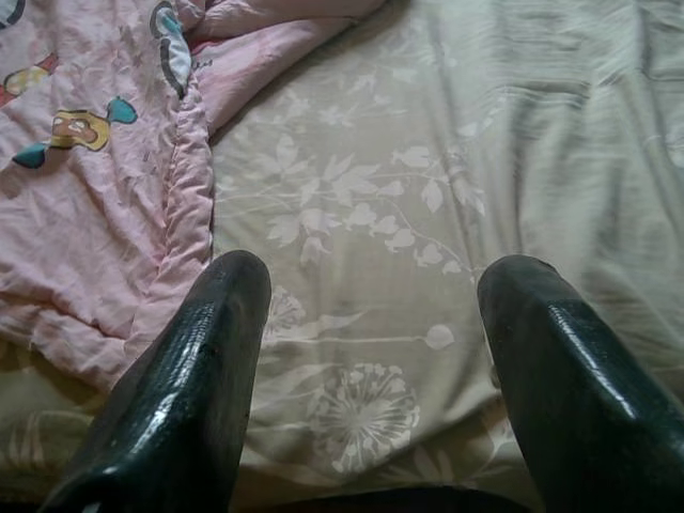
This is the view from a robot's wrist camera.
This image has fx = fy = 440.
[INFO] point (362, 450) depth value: 324 mm
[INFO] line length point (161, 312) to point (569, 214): 368 mm
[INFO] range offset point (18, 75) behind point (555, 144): 176 mm
